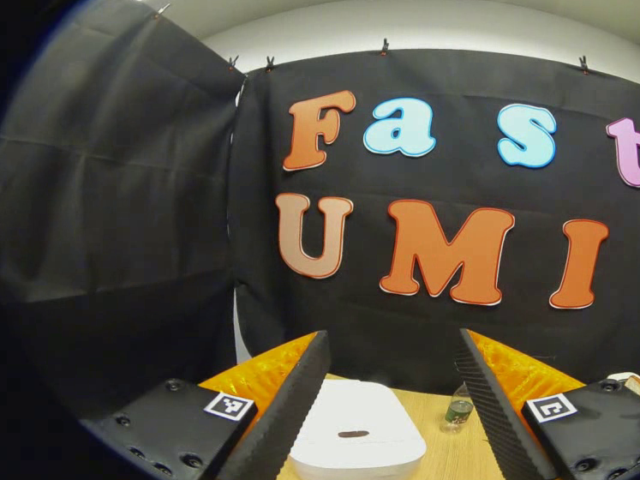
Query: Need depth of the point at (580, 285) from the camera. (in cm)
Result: approximately 49.0 centimeters
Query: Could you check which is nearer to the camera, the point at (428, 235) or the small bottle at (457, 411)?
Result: the small bottle at (457, 411)
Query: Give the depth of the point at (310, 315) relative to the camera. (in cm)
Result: approximately 96.7 centimeters
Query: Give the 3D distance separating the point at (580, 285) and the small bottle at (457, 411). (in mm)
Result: approximately 518 millimeters
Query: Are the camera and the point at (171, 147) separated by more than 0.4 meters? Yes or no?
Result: yes
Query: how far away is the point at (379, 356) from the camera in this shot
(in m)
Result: approximately 0.828 meters
